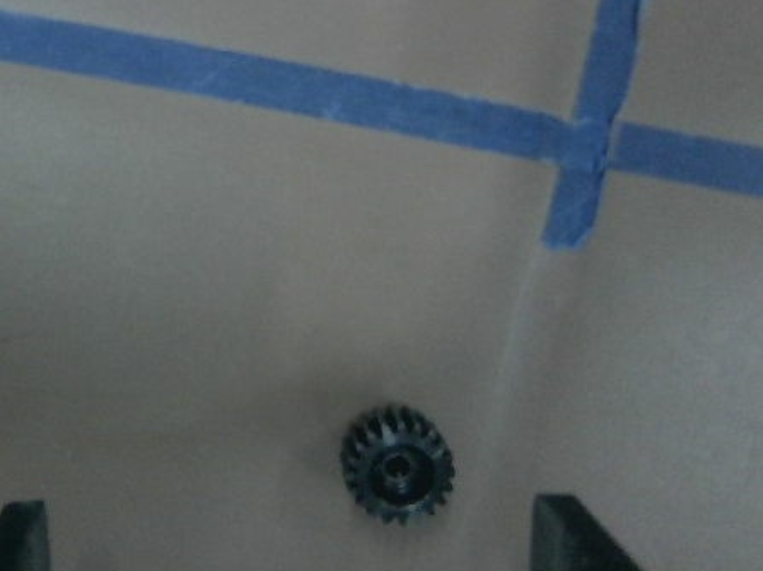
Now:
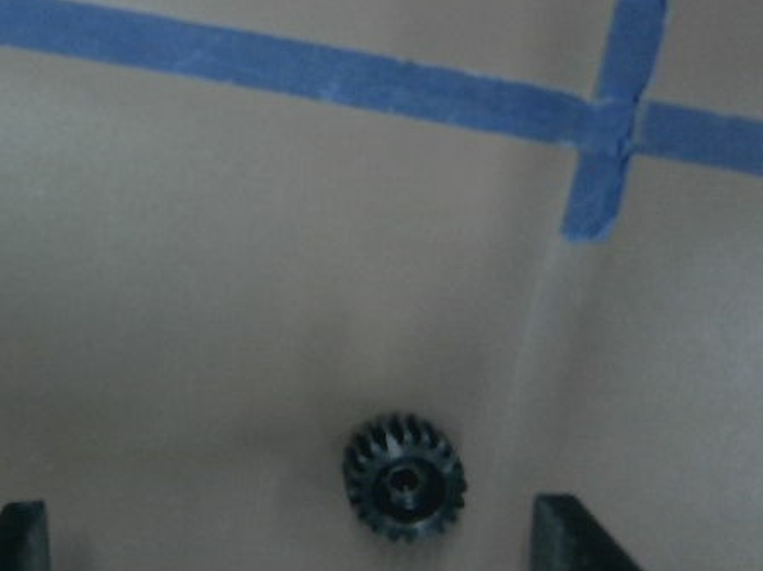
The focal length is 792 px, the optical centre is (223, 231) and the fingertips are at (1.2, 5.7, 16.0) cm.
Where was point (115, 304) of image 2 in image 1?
[131, 303]
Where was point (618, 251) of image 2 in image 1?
[595, 258]
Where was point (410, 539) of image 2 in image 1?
[403, 521]
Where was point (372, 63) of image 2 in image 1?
[371, 86]
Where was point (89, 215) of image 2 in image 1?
[109, 221]
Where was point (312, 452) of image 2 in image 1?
[312, 439]
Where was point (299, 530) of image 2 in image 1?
[299, 513]
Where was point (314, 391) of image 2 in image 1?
[315, 383]
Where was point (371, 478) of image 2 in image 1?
[367, 464]
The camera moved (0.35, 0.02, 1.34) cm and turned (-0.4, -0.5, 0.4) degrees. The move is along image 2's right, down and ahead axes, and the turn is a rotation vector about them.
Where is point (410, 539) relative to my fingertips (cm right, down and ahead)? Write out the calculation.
Same point in image 1: (403, 521)
Lens distortion: small
Without the rotation = (403, 521) rotated by (0.4, 0.5, -0.4) degrees = (412, 514)
Disparity in y = 514 - 539 = -25 px
Pixels from centre = 514 - 231 = 283 px
Depth = (focal length · move down - pixels from centre · move ahead) / disparity = (792 · 0.02 - 283 · 1.34) / (-25) = (15.84 - 379.22) / (-25) = -363.38 / (-25) = 14.5 cm
Right of the camera = (x - centre x) · depth / focal length = (410 - 223) · 14.5 / 792 = 3.4 cm
Down from the camera = (y - centre y) · depth / focal length = (539 - 231) · 14.5 / 792 = 5.6 cm
From the fingertips = (right, down, depth) - fingertips = (3.4, 5.6, 14.5) - (1.2, 5.7, 16.0) = (2.2, -0.1, -1.5) cm
Is that point where the fingertips would close? maybe
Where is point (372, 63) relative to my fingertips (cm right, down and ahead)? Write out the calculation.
Same point in image 1: (371, 86)
Lens distortion: small
Without the rotation = (371, 86) rotated by (0.4, 0.5, -0.4) degrees = (377, 79)
Disparity in y = 79 - 63 = 16 px
Pixels from centre = 79 - 231 = -152 px
Depth = (focal length · move down - pixels from centre · move ahead) / disparity = (792 · 0.02 - (-152) · 1.34) / 16 = (15.84 - (-203.68)) / 16 = 219.52 / 16 = 13.7 cm
Right of the camera = (x - centre x) · depth / focal length = (372 - 223) · 13.7 / 792 = 2.6 cm
Down from the camera = (y - centre y) · depth / focal length = (63 - 231) · 13.7 / 792 = -2.9 cm
From the fingertips = (right, down, depth) - fingertips = (2.6, -2.9, 13.7) - (1.2, 5.7, 16.0) = (1.4, -8.6, -2.3) cm
Is that point where the fingertips would close? no
